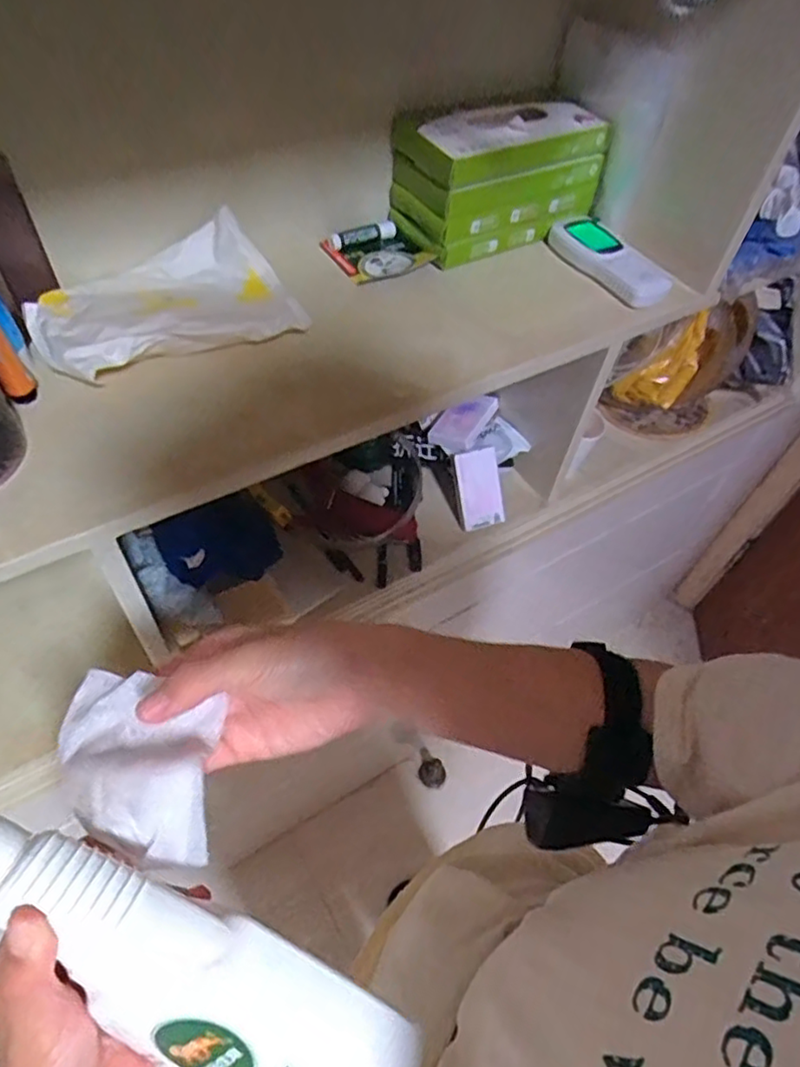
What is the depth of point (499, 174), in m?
0.59
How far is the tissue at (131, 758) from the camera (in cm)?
29.8
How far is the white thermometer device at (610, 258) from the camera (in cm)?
63.3
